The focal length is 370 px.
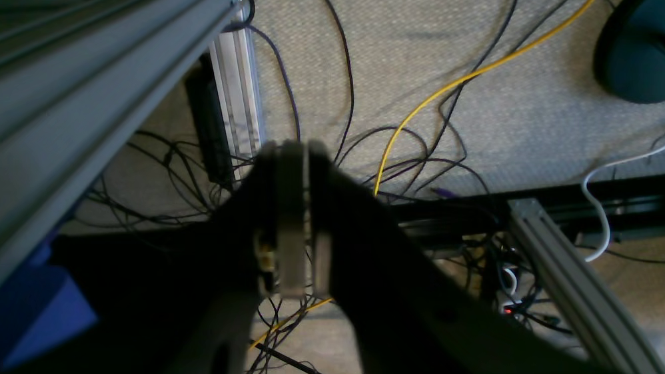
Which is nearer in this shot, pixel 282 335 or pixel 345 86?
pixel 345 86

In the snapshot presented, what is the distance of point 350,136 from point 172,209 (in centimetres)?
43.1

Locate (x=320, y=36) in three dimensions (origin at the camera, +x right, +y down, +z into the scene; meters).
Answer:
(-0.022, -0.256, 0.619)

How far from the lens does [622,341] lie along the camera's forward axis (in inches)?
23.23

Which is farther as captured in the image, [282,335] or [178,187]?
[282,335]

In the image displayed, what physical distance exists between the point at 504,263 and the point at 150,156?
86.0 cm

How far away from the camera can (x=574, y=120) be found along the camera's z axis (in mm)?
772

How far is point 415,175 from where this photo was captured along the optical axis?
81.2cm

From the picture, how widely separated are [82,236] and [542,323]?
1.140 metres

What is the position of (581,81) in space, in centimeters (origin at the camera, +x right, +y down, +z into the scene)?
(46.4, -19.8, 72.3)

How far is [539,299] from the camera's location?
0.922m

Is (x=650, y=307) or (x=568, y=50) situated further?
(x=650, y=307)

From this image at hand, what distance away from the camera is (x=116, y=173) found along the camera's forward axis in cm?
73.1

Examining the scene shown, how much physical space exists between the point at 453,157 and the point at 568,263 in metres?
0.286

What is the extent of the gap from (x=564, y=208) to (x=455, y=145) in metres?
0.285

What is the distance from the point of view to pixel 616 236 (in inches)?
34.13

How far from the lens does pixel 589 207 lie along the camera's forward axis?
83.5 centimetres

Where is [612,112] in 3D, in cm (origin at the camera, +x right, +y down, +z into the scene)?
(55.4, -14.9, 77.0)

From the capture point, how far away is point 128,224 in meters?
0.810

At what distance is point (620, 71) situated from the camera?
682 mm

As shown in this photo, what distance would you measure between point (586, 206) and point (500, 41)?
42.7cm
